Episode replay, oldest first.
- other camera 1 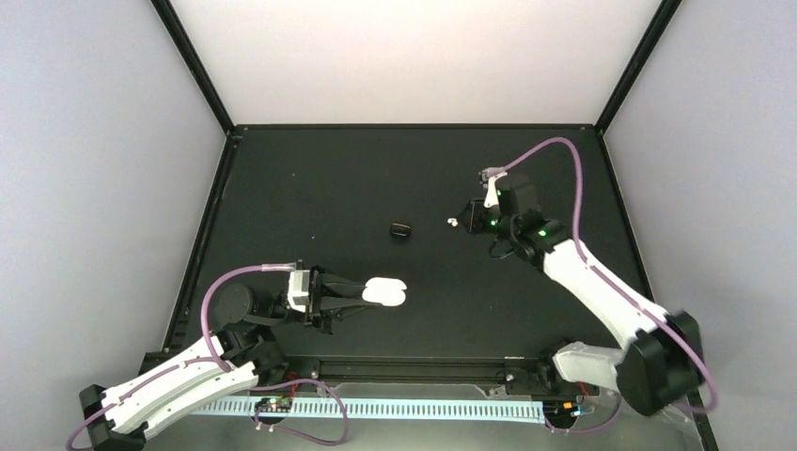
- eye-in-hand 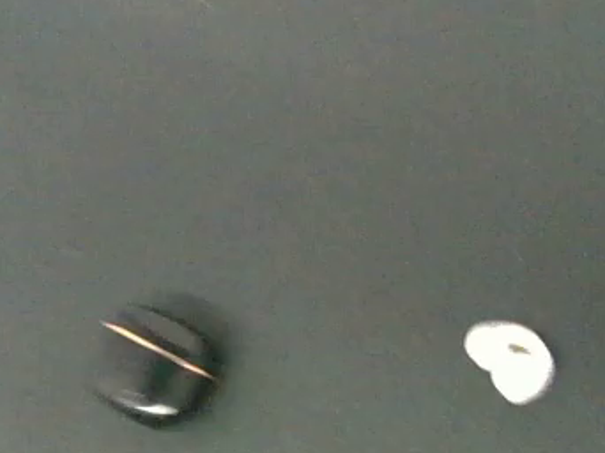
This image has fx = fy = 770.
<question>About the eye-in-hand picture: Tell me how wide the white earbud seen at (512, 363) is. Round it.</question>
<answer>2 cm</answer>
